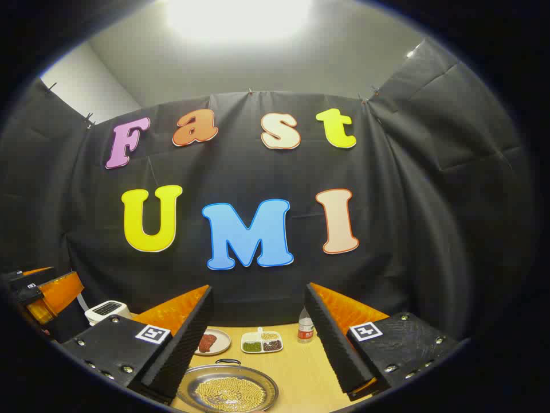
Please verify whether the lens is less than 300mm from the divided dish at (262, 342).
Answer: No
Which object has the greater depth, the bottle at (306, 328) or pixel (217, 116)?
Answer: My answer is pixel (217, 116).
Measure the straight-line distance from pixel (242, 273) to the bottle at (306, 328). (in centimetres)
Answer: Just about 35.3cm.
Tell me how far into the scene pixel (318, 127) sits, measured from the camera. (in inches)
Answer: The camera is 30.1in from pixel (318, 127).
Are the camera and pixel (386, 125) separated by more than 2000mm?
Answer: No
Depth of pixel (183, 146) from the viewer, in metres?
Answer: Roughly 0.694m.
